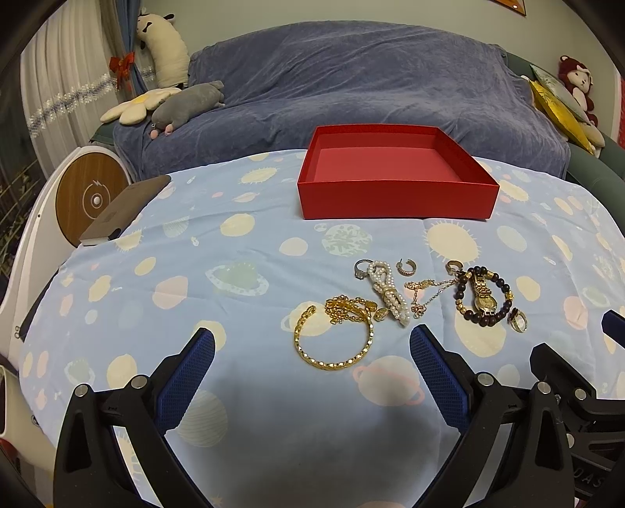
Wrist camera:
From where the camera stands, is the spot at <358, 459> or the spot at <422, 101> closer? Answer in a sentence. The spot at <358, 459> sits closer.
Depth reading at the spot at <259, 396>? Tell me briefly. Estimated at 148 mm.
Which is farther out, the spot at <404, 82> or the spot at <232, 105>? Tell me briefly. Probably the spot at <232, 105>.
